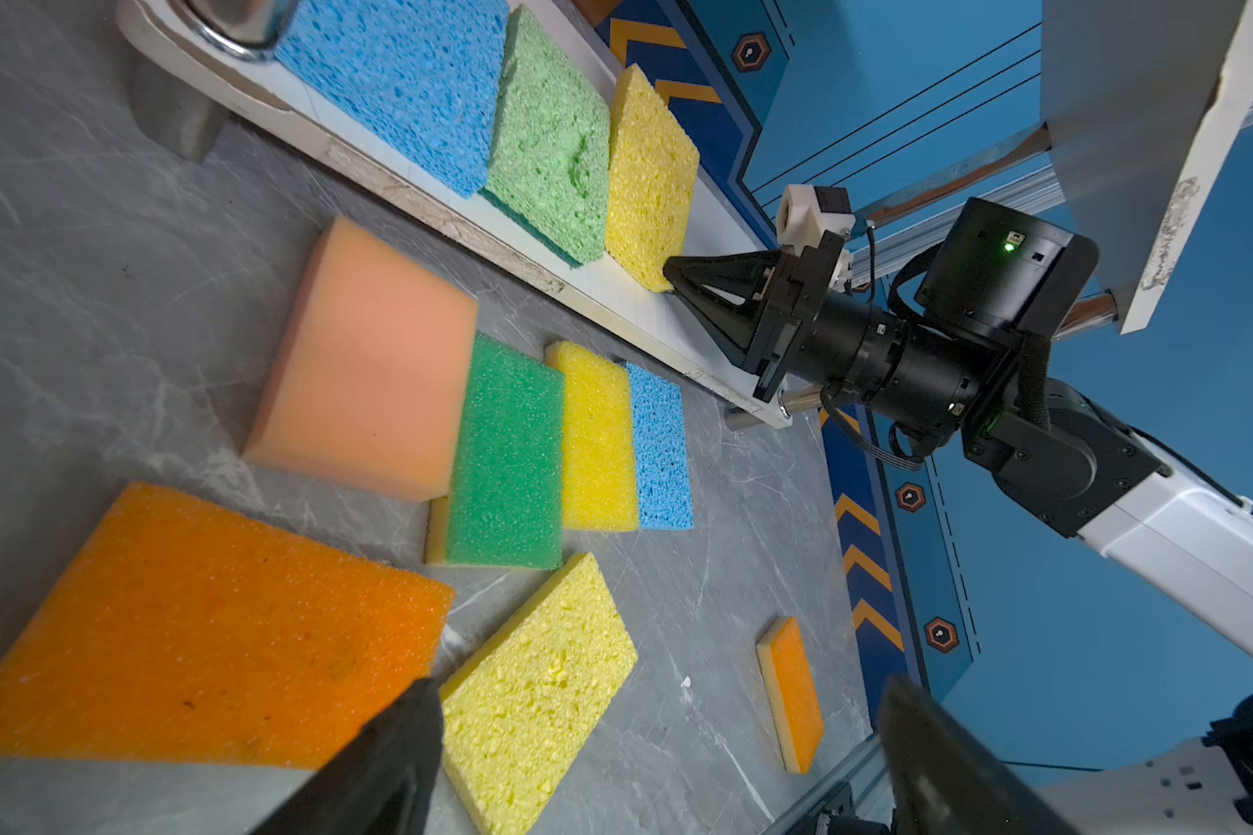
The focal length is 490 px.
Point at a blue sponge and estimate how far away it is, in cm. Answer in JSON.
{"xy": [403, 61], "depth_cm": 19.5}
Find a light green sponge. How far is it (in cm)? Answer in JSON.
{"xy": [548, 161], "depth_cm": 25.0}
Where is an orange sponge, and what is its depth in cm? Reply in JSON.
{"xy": [215, 641], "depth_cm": 15.5}
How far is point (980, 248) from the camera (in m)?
0.259
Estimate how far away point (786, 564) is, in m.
0.588
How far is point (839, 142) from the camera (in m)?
0.697
